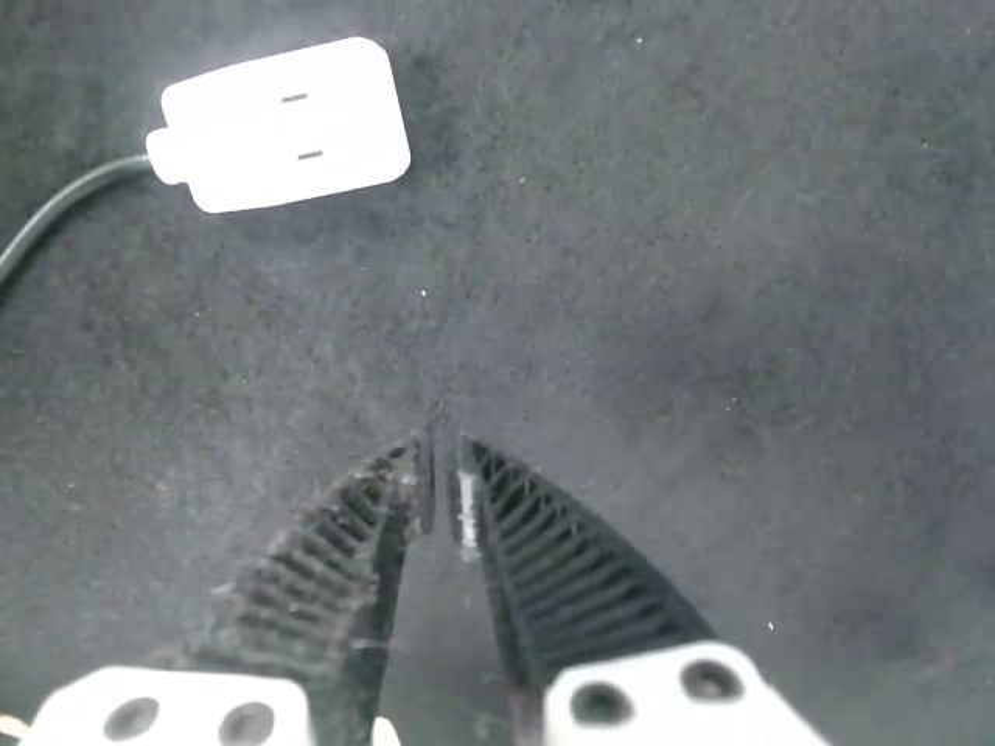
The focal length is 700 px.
1. Guess the length of the white outlet socket.
5.8 cm.
2. Tell me the distance between the camera and the white outlet socket.
15.5 cm.
